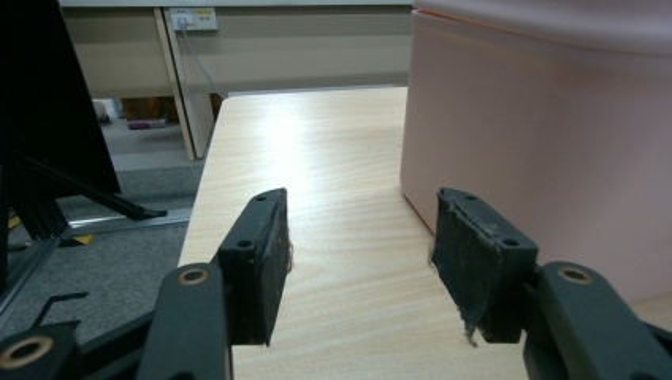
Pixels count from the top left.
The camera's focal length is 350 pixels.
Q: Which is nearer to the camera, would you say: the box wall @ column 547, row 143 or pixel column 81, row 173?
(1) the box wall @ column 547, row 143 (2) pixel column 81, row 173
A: (1)
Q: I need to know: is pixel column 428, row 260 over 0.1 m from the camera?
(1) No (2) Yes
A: (2)
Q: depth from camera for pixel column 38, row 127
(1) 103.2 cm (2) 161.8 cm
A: (1)
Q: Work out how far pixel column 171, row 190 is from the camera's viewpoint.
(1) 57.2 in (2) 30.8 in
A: (1)
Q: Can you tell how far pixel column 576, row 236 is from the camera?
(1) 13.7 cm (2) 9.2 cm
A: (1)
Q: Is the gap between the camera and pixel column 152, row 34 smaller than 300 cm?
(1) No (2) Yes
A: (2)
